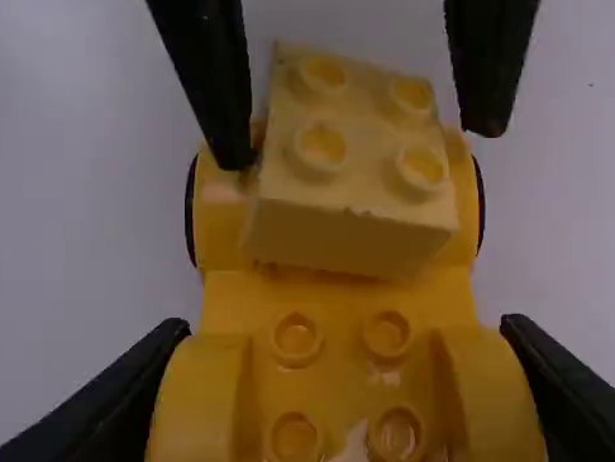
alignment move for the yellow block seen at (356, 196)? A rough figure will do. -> right: 1 mm, up: 34 mm
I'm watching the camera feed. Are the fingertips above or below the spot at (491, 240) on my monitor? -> below
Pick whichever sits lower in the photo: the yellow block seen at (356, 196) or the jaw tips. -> the jaw tips
